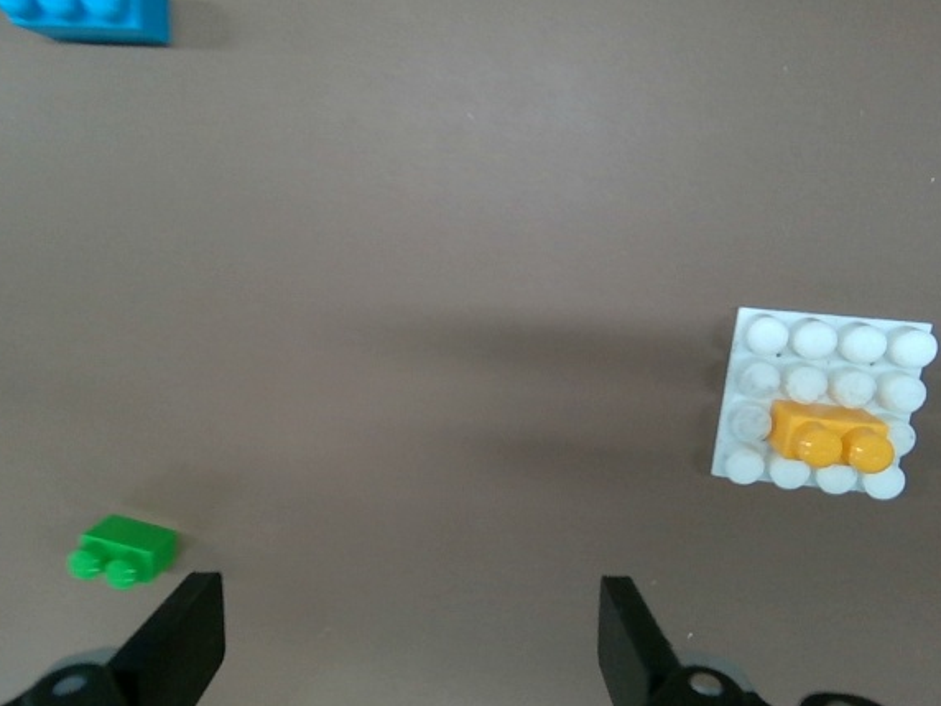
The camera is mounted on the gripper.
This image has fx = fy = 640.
- the green two-stud brick located at column 124, row 552 width across: 0.074 m
- sensor-to-block distance: 0.407 m
